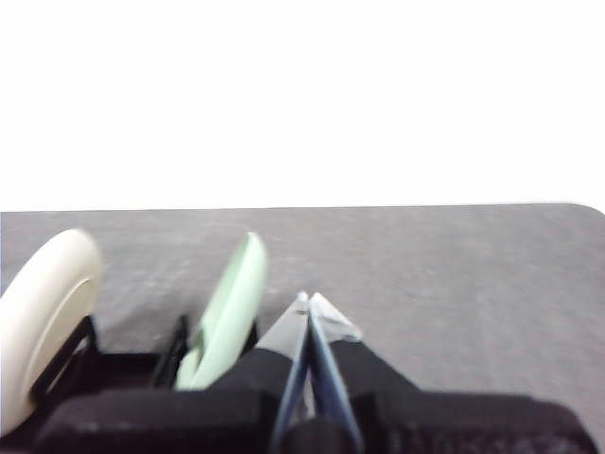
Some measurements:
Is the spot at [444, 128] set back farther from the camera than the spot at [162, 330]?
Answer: yes
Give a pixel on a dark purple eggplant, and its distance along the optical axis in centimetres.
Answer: I can't answer that: there isn't a dark purple eggplant in the photo.
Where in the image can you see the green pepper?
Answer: No green pepper in view, so I can't say.
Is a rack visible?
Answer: yes
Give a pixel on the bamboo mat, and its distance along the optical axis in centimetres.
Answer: The camera can't see the bamboo mat from here.
